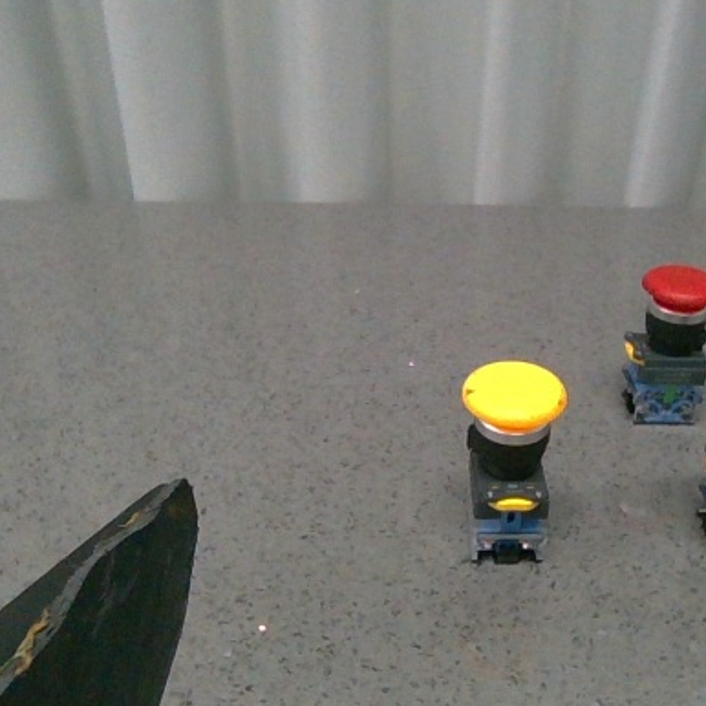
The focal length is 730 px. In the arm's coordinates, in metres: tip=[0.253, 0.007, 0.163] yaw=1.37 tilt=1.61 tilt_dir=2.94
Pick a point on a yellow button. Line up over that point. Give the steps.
Yellow button: at (511, 452)
Spot straight below the gripper: below the image
Offset right in the image ≈ 0.027 m
Offset up in the image ≈ 0.133 m
Image right, in the arm's axes = (cos(yaw), sin(yaw)) = (cos(1.37), sin(1.37)) = (0.199, 0.980)
Image up, in the arm's axes = (-sin(yaw), cos(yaw)) = (-0.980, 0.199)
Move = offset right * image right + offset up * image up = 0.027 * (0.199, 0.980) + 0.133 * (-0.980, 0.199) = (-0.125, 0.053) m
Target = tip + move = (0.253, 0.007) + (-0.125, 0.053) = (0.128, 0.060) m
Distance to move = sqrt((-0.125)^2 + 0.053^2) = 0.136 m
Already lined up (within 0.02 m)? 0.136 >= 0.02, so no
